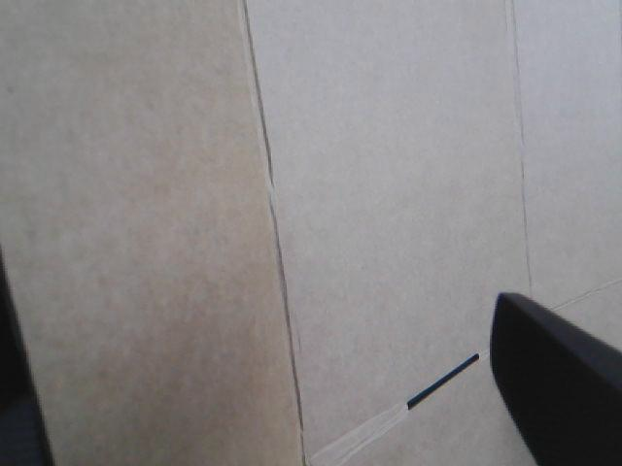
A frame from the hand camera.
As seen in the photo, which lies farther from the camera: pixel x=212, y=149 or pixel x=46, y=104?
It would be pixel x=212, y=149.

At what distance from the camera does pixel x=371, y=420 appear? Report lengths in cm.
I'd say 21 cm.

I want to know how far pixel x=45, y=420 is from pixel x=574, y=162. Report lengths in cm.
About 35 cm.

